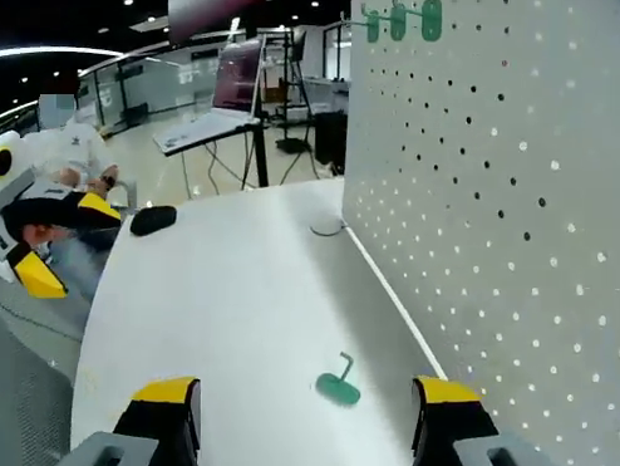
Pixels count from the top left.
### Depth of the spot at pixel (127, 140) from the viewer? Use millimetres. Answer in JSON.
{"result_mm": 4505}

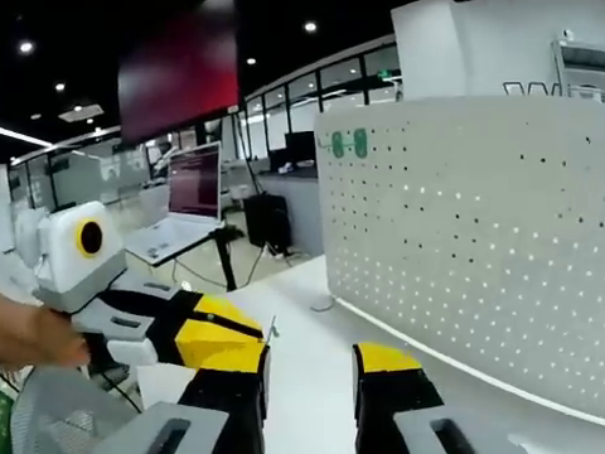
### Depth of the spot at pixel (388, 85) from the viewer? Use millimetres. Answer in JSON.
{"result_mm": 3250}

